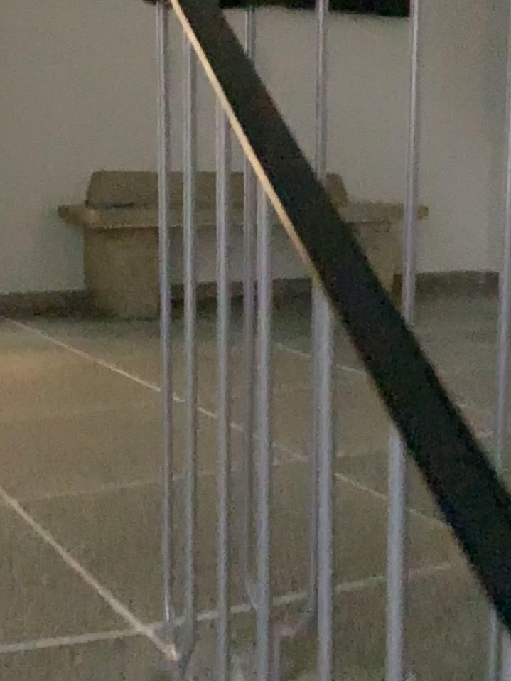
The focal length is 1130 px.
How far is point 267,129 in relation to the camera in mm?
1022

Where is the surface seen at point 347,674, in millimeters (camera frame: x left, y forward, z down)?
(-130, 1628, 469)

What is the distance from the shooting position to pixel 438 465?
0.72 metres

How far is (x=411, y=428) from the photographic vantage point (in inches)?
29.1

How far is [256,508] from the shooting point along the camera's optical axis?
1157 millimetres

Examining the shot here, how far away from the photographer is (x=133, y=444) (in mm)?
2689

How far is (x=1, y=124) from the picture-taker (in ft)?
15.9

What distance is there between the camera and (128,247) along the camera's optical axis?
15.8ft

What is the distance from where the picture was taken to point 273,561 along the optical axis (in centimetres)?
178

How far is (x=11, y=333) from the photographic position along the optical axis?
440 centimetres

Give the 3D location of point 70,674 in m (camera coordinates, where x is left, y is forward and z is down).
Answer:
(0.25, 1.54, 0.44)

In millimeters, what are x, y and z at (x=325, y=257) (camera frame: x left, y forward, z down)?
(-57, 901, -66)
